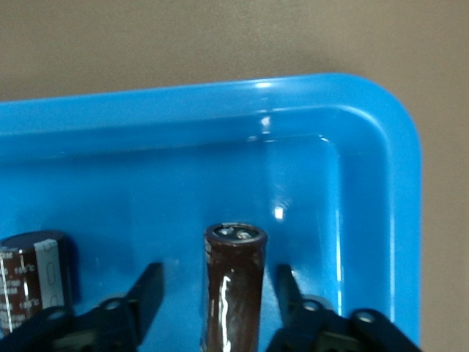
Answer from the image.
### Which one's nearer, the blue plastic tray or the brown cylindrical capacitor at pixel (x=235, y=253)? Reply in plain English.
Between the blue plastic tray and the brown cylindrical capacitor at pixel (x=235, y=253), the one that comes first in depth is the brown cylindrical capacitor.

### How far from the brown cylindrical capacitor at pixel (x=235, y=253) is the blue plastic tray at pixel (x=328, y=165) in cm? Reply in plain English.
The brown cylindrical capacitor at pixel (x=235, y=253) lies at a distance from the blue plastic tray at pixel (x=328, y=165) of about 7 centimeters.

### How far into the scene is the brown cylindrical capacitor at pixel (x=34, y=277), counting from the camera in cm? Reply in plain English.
The z-distance from the camera to the brown cylindrical capacitor at pixel (x=34, y=277) is 12 centimeters.

